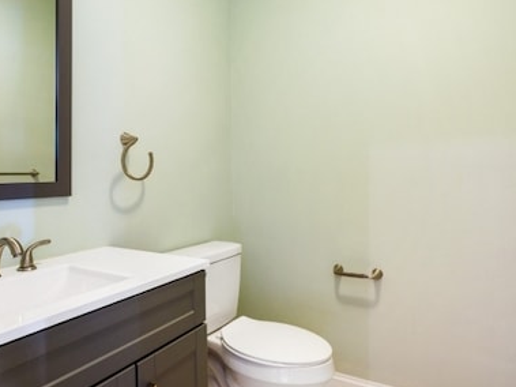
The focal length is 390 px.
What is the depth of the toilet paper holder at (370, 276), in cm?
187.0
